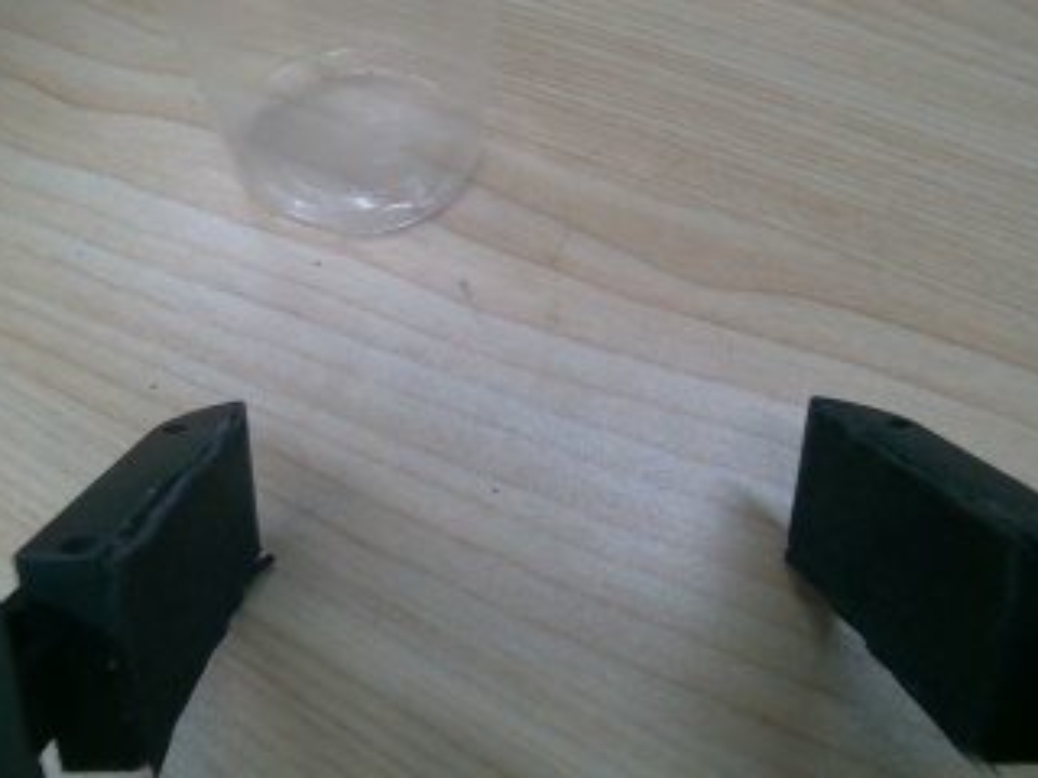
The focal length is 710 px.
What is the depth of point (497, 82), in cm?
15.1
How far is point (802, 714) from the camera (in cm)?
9.0
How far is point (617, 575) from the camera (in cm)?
9.9
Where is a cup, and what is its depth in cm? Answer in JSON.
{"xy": [342, 82], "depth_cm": 11.6}
